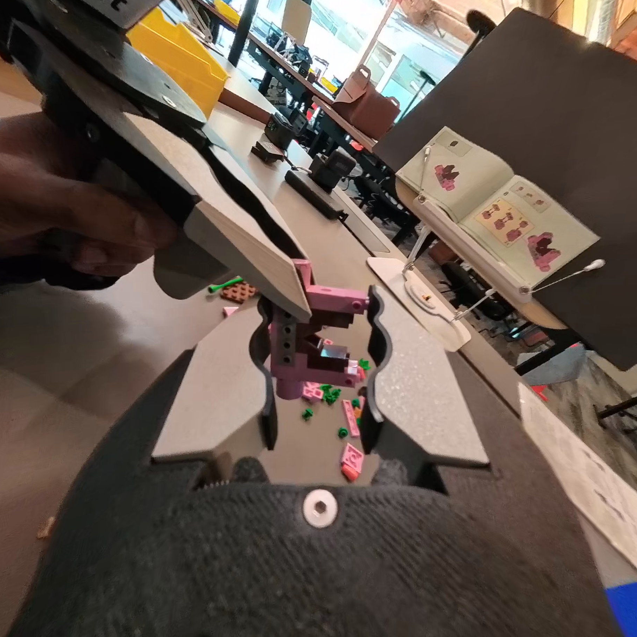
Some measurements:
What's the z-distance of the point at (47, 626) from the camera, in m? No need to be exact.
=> around 0.04 meters
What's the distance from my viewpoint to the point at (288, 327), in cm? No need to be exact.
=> around 14 centimeters
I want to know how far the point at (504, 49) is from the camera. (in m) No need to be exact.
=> around 0.41 meters
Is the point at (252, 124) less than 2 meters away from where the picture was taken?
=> yes
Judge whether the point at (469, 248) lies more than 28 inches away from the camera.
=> no
